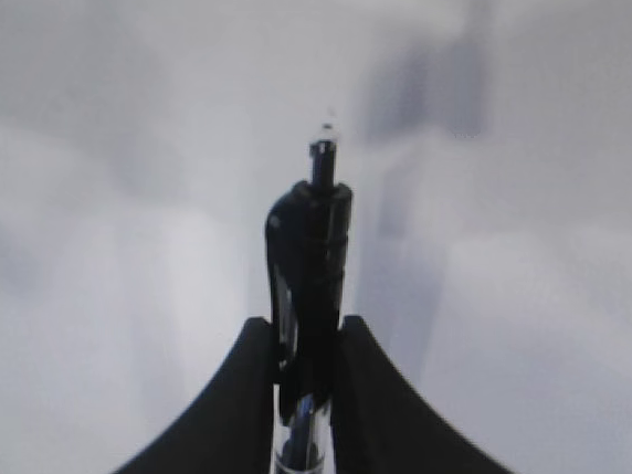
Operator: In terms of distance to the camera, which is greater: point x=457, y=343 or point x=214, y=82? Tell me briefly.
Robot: My answer is point x=457, y=343.
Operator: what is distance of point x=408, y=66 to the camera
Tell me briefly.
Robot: 0.16 metres, roughly.
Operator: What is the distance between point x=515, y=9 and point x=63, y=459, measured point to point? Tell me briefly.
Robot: Somewhere around 0.22 metres.
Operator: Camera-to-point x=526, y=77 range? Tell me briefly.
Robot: 0.16 metres, roughly.
